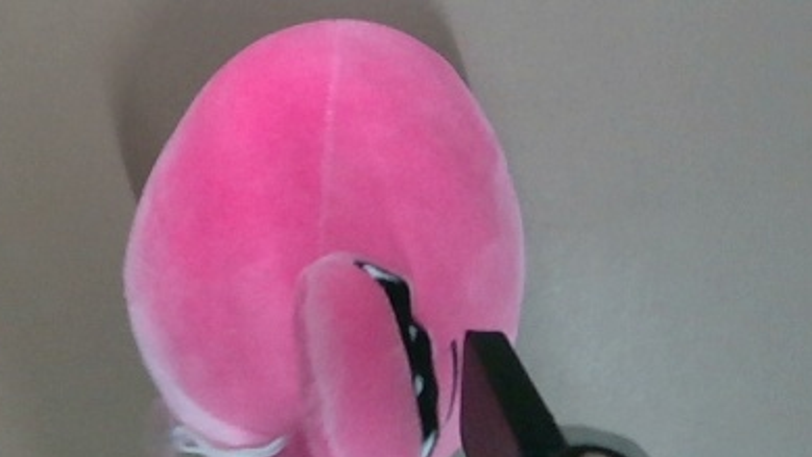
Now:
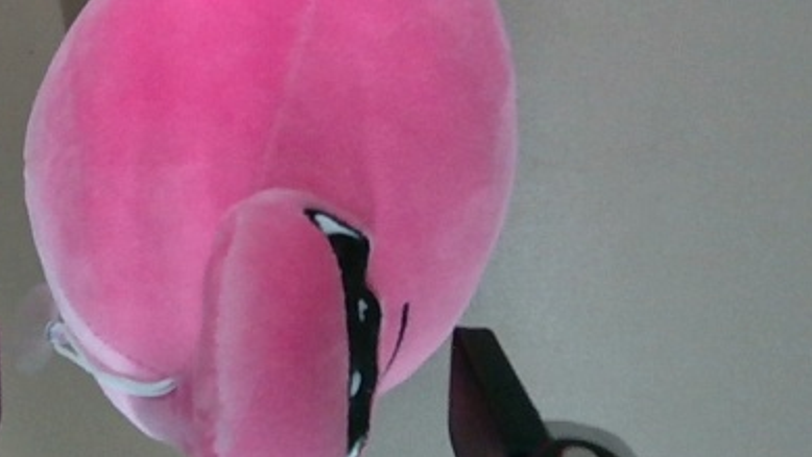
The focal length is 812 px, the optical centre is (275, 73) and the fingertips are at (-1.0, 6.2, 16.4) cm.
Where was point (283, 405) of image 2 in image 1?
[365, 388]
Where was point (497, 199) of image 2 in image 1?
[510, 249]
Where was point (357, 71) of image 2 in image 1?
[375, 166]
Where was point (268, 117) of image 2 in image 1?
[314, 213]
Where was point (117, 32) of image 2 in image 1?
[188, 175]
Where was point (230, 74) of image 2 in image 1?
[280, 187]
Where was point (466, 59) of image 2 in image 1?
[457, 143]
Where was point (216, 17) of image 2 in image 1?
[260, 148]
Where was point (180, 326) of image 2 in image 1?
[281, 389]
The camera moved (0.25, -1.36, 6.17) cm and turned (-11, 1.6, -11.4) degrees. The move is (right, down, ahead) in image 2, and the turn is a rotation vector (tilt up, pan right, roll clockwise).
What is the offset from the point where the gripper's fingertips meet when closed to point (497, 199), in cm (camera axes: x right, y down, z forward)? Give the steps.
Match in image 1: (510, 249)
Lens distortion: small
Without the rotation = (510, 249) rotated by (11, -1.6, 11.4) degrees = (457, 130)
Disparity in y = 130 - 199 = -69 px
Pixels from centre = 130 - 73 = 57 px
Depth = (focal length · move down - pixels from centre · move ahead) / disparity = (812 · (-1.36) - 57 · 6.17) / (-69) = (-1104.32 - 351.69) / (-69) = -1456.01 / (-69) = 21.1 cm
Right of the camera = (x - centre x) · depth / focal length = (497 - 275) · 21.1 / 812 = 5.8 cm
Down from the camera = (y - centre y) · depth / focal length = (199 - 73) · 21.1 / 812 = 3.3 cm
Offset = (right, down, depth) - fingertips = (5.8, 3.3, 21.1) - (-1.0, 6.2, 16.4) = (6.8, -2.9, 4.7) cm
Between the fingers? no
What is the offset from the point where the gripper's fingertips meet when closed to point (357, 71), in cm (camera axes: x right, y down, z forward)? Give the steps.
Match in image 1: (375, 166)
Lens distortion: small
Without the rotation = (375, 166) rotated by (11, -1.6, 11.4) degrees = (347, 26)
Disparity in y = 26 - 71 = -45 px
Pixels from centre = 26 - 73 = -47 px
Depth = (focal length · move down - pixels from centre · move ahead) / disparity = (812 · (-1.36) - (-47) · 6.17) / (-45) = (-1104.32 - (-289.99)) / (-45) = -814.33 / (-45) = 18.1 cm
Right of the camera = (x - centre x) · depth / focal length = (357 - 275) · 18.1 / 812 = 1.8 cm
Down from the camera = (y - centre y) · depth / focal length = (71 - 73) · 18.1 / 812 = 0.0 cm
Offset = (right, down, depth) - fingertips = (1.8, 0.0, 18.1) - (-1.0, 6.2, 16.4) = (2.8, -6.2, 1.7) cm
Between the fingers? no
